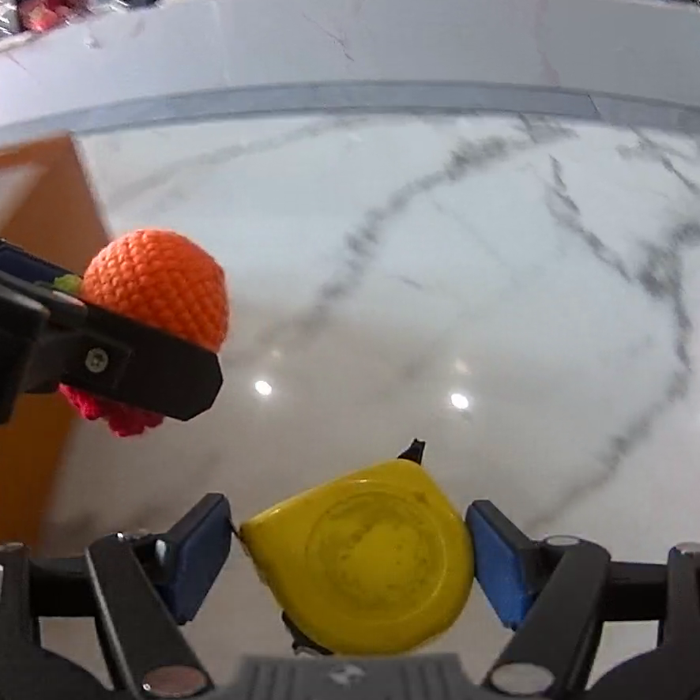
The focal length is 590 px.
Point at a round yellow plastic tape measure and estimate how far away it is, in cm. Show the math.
Position in the image: (360, 557)
Edges: (281, 610), (460, 517)
Span in the image = sqrt((460 - 281)**2 + (610 - 517)**2) = 202 px
Physical span ~ 4.7 cm
Distance = focal length * physical span / span in the image = 590 * 4.7 / 202 = 13.7 cm
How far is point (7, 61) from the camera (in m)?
1.600
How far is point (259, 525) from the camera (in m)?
0.135
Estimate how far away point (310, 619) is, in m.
0.126
